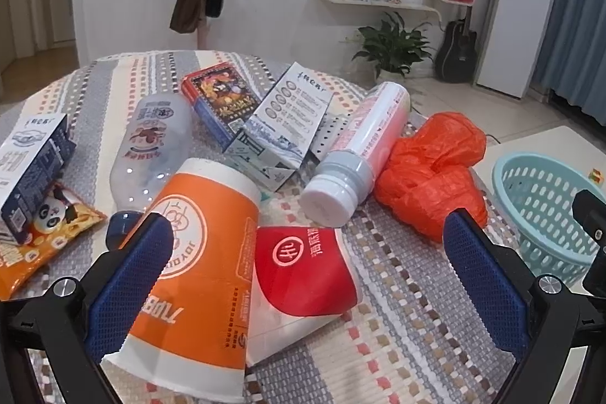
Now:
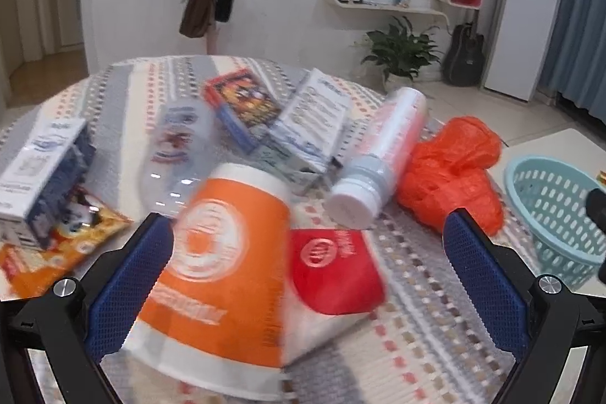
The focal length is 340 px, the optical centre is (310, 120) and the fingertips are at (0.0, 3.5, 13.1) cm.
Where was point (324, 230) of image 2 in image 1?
[296, 228]
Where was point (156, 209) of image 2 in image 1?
[128, 205]
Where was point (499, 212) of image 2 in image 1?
[482, 211]
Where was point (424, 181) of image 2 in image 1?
[403, 178]
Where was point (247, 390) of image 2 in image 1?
[209, 391]
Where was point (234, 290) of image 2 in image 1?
[194, 289]
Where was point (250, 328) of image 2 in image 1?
[212, 328]
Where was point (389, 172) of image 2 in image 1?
[367, 168]
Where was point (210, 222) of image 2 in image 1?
[173, 218]
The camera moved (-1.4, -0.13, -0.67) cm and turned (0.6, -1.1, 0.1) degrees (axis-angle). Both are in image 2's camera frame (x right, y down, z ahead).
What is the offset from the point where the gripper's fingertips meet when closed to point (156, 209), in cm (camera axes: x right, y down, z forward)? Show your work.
Match in image 1: (128, 205)
Lens distortion: too large to triangulate
Estimated depth ≈ 20.7 cm
Right of the camera ≈ -10.4 cm
Down from the camera ≈ 6.0 cm
Offset = (right, down, depth) − fingertips = (-10.4, 6.0, 20.7) − (0.0, 3.5, 13.1) = (-10.4, 2.5, 7.6) cm
Between the fingers? no
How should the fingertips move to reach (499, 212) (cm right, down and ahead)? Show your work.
Match in image 1: (482, 211)
Lens distortion: too large to triangulate
Estimated depth ≈ 22.5 cm
Right of the camera ≈ 14.5 cm
Down from the camera ≈ 7.1 cm
Offset = (right, down, depth) − fingertips = (14.5, 7.1, 22.5) − (0.0, 3.5, 13.1) = (14.5, 3.6, 9.4) cm
Between the fingers? no
